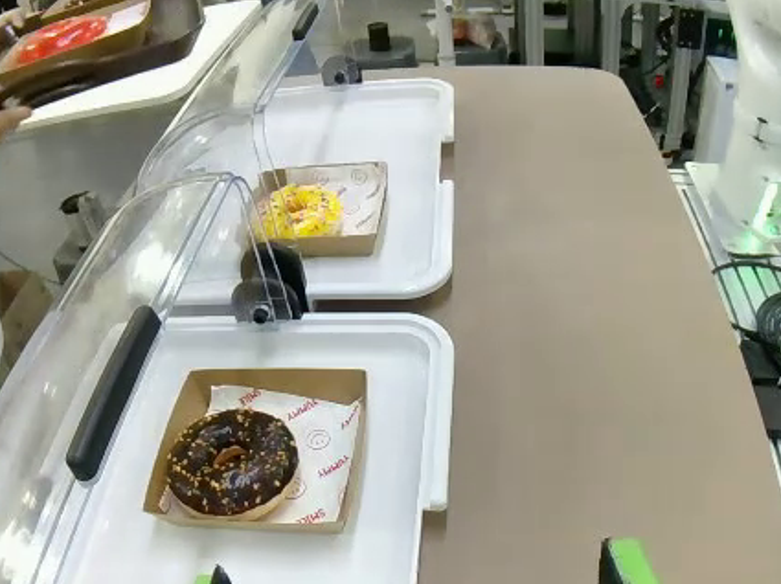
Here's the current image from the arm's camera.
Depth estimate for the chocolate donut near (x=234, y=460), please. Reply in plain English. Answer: About 452 millimetres from the camera.
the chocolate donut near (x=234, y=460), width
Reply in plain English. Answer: I'd say 90 millimetres.
